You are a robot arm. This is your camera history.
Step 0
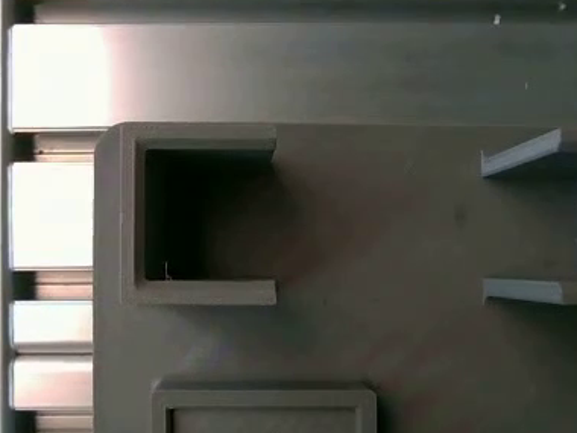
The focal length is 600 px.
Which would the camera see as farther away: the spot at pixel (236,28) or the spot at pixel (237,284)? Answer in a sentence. I think the spot at pixel (236,28).
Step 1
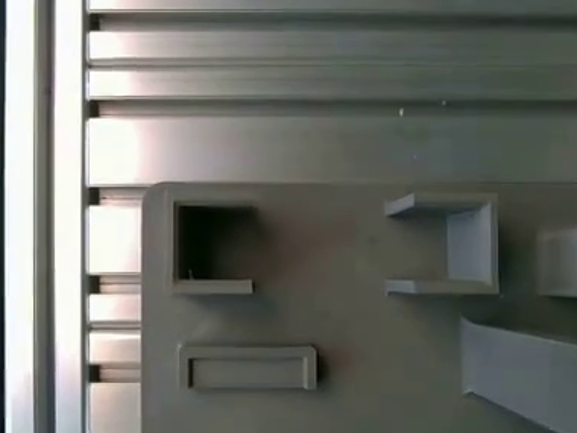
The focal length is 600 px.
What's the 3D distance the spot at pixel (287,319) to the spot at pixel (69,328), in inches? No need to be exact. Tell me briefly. roughly 4in
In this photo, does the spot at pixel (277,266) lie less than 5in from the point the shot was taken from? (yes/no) No.
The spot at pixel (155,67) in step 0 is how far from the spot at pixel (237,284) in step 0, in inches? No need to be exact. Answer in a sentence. My estimate is 3in.
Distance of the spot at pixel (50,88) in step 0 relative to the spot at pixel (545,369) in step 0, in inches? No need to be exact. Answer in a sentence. That's roughly 6in.
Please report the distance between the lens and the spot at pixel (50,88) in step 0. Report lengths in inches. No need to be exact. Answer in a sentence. Its depth is about 7in.
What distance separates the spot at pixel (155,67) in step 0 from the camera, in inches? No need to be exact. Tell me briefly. Depth: 7in.
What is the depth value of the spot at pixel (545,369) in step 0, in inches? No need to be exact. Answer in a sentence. It's about 7in away.
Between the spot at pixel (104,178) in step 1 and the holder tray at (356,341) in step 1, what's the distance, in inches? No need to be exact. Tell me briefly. Just about 5in.
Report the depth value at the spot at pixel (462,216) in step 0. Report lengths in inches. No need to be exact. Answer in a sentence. Its depth is about 7in.
